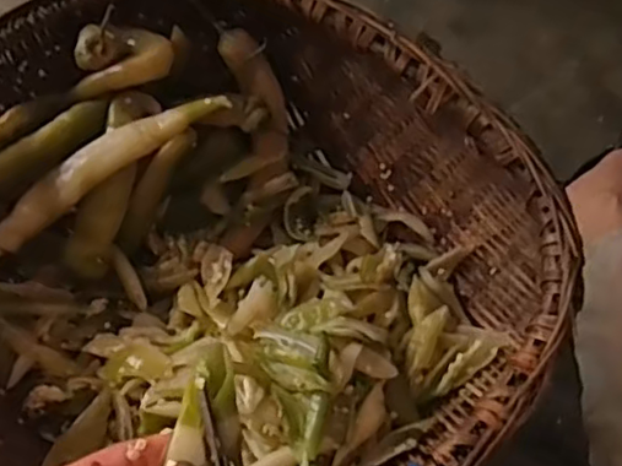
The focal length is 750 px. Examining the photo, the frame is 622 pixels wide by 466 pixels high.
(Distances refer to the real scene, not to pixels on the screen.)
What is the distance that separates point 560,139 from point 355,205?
476 millimetres

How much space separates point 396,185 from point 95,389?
9.35 inches

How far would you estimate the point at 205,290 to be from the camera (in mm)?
473

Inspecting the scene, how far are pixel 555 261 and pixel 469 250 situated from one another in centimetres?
8.4

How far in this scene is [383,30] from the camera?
17.53 inches

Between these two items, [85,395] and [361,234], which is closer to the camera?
[85,395]

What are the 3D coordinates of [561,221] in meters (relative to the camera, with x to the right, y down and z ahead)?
(0.136, -0.006, 0.411)

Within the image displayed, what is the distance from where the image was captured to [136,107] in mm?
470

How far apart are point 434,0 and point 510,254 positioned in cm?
56.0

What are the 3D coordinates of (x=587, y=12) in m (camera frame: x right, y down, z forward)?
(0.336, -0.269, 0.925)

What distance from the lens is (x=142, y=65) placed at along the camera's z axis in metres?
0.458

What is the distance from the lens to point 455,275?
0.486 metres

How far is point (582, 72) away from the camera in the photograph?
910 millimetres

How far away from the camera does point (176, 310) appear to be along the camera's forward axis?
1.534ft

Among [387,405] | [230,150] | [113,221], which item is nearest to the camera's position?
[387,405]

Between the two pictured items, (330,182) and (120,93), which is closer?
(120,93)

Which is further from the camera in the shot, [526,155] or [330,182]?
[330,182]

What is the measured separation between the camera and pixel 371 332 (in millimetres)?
424

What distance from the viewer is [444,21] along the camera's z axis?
929mm

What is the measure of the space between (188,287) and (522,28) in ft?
2.042

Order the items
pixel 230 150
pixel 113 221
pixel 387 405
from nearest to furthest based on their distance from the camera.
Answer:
1. pixel 387 405
2. pixel 113 221
3. pixel 230 150

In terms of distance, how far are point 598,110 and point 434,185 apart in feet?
1.573

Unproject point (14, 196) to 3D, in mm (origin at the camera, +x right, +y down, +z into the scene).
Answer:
(-179, -22, 449)
